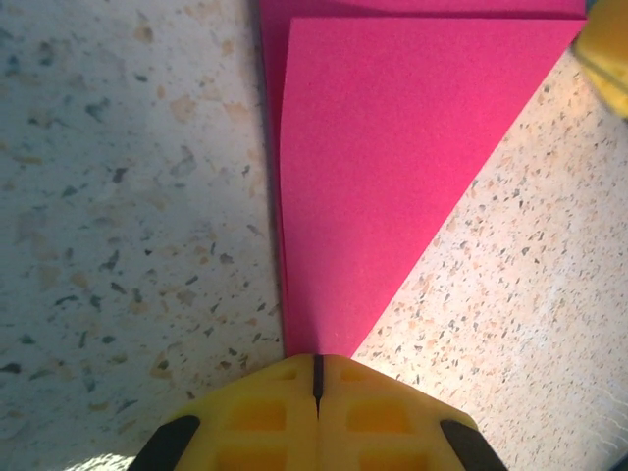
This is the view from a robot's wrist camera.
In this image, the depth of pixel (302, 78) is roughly 68 mm.
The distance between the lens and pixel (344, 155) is 78 mm.
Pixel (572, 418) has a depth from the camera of 233 mm.
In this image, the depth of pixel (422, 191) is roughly 96 mm.
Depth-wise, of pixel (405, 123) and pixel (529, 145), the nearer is pixel (405, 123).
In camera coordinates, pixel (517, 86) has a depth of 104 mm.
